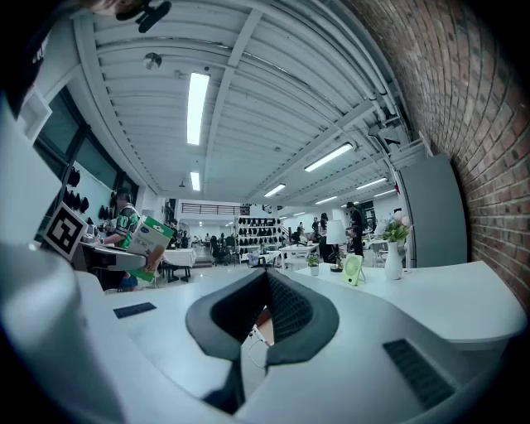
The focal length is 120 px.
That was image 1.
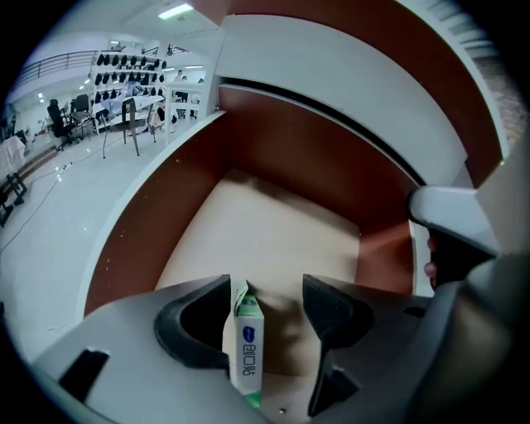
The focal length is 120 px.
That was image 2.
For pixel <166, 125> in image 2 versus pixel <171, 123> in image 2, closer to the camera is pixel <166, 125> in image 2.
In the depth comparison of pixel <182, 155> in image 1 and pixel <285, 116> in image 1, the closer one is pixel <285, 116> in image 1.
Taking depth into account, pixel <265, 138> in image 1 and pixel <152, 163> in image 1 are 295 cm apart.
